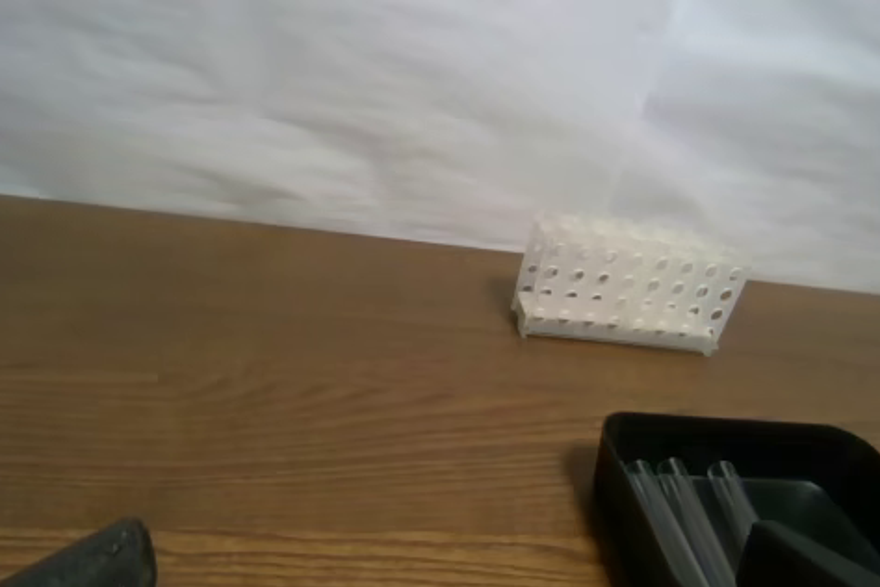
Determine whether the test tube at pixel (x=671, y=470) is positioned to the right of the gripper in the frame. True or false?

True.

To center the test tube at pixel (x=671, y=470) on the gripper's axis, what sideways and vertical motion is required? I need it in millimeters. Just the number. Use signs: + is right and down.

(135, 166)

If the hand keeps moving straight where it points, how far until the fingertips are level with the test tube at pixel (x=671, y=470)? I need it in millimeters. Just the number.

229

